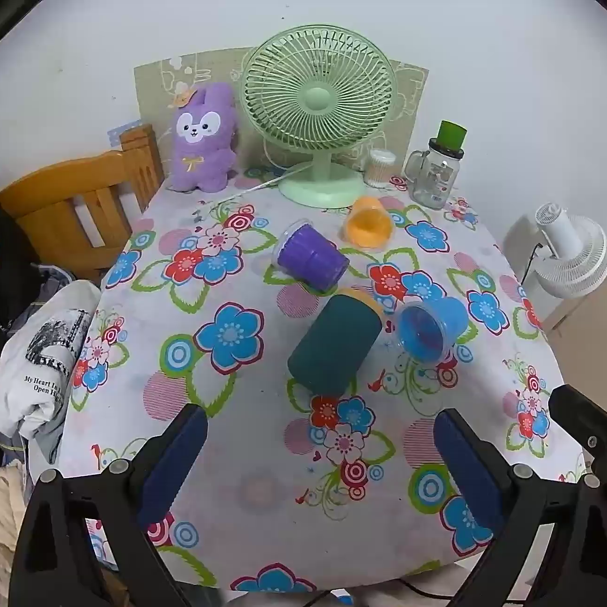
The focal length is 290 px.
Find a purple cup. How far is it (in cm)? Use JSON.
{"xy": [311, 259], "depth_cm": 34.3}
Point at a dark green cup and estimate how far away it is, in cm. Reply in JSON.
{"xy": [335, 346], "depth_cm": 27.9}
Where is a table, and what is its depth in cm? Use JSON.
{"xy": [246, 490], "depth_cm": 23.9}
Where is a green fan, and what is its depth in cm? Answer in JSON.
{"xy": [318, 117], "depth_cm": 31.8}
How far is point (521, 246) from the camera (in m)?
0.806
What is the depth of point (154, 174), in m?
0.496
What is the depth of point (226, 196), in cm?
49.7
